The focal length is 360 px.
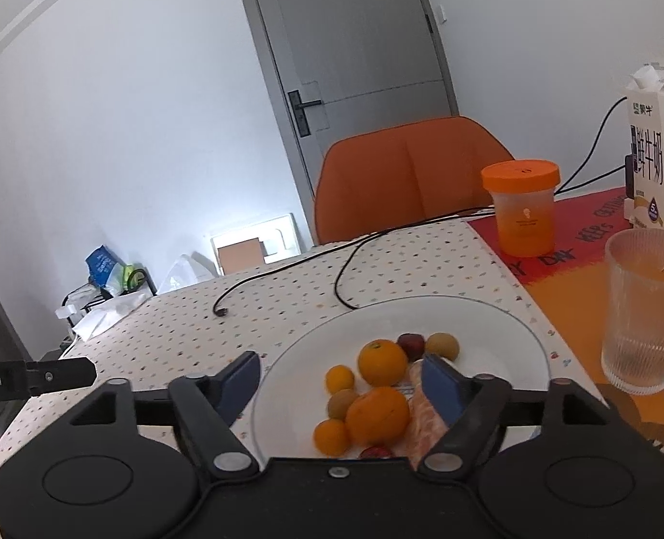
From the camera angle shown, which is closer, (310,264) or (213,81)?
(310,264)

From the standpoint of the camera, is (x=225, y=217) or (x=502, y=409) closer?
(x=502, y=409)

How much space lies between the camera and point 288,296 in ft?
1.602

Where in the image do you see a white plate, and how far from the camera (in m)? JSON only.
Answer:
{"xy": [498, 330], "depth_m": 0.257}

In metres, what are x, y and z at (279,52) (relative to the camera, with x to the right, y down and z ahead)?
(-0.262, -1.054, 1.510)

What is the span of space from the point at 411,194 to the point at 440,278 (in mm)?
424

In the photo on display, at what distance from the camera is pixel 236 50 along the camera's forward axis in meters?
1.509

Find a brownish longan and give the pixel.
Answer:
(442,346)

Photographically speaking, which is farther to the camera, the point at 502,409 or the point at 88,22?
the point at 88,22

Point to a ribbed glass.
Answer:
(657, 311)

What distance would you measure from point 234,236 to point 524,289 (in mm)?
1698

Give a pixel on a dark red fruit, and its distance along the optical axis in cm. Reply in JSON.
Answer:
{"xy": [411, 343], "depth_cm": 27.9}

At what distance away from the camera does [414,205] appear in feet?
2.618

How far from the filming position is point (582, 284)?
1.054 ft

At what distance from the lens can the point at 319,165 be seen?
173.8 centimetres

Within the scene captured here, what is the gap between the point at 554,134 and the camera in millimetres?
898

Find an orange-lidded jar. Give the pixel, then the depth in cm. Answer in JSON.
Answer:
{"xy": [524, 210], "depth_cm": 37.9}

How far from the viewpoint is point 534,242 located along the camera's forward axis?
1.289 feet

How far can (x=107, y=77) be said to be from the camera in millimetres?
1505

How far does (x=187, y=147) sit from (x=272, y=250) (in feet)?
2.350

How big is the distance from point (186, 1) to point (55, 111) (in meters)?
1.027

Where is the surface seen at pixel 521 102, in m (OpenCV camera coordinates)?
(0.648, -0.580, 1.020)
